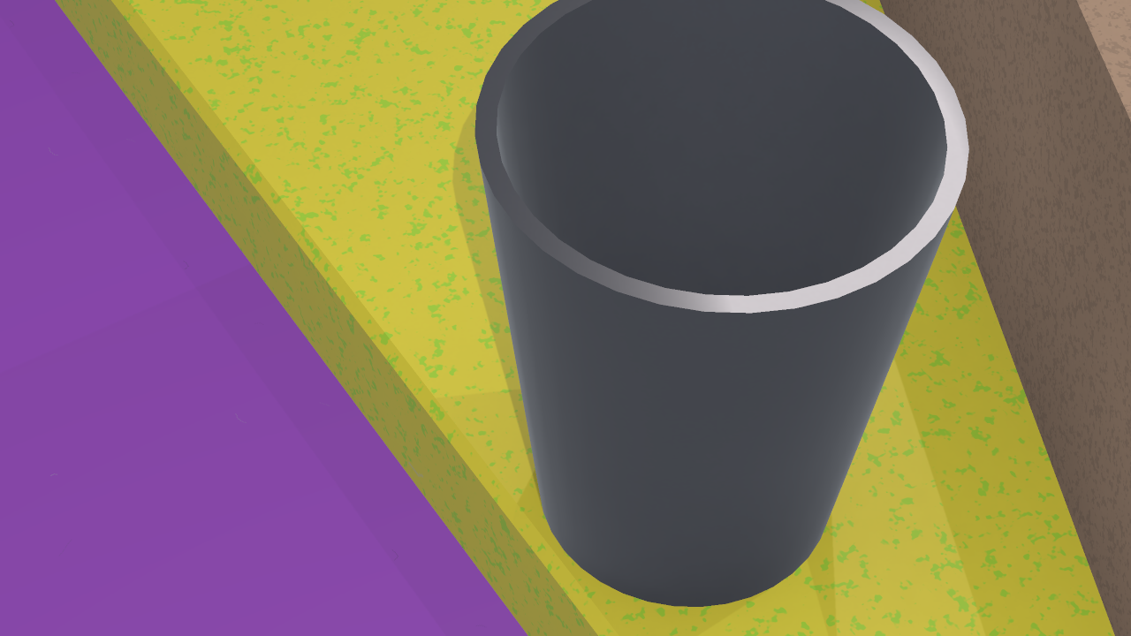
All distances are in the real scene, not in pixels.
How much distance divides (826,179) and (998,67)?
53 mm

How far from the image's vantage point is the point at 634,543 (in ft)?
1.23

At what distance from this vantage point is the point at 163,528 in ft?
3.78

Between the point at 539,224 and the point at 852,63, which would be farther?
the point at 852,63

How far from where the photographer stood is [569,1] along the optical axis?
35.8cm

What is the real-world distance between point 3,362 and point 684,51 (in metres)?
0.90

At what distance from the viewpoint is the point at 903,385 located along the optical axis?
1.377ft

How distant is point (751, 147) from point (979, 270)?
0.242ft

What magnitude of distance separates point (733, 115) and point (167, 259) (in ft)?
3.00

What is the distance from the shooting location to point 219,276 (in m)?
1.26

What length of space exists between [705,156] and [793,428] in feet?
0.18

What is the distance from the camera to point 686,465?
35.2 centimetres

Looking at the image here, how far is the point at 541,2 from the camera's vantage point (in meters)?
0.48

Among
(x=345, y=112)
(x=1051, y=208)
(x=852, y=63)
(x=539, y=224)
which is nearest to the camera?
(x=539, y=224)

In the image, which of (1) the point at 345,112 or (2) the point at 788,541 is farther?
(1) the point at 345,112

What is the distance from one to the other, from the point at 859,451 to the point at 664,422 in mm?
75

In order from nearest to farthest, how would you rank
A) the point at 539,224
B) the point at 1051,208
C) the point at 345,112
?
the point at 539,224 < the point at 1051,208 < the point at 345,112

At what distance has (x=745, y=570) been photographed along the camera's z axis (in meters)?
0.38

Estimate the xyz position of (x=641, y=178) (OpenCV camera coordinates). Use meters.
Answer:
(0.012, -0.022, 0.385)

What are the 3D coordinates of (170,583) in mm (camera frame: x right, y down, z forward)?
(-182, 123, 1131)

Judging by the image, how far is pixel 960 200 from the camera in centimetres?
44.4

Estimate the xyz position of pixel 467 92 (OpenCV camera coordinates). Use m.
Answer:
(-0.018, -0.043, 0.464)

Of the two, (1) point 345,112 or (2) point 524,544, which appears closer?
(2) point 524,544
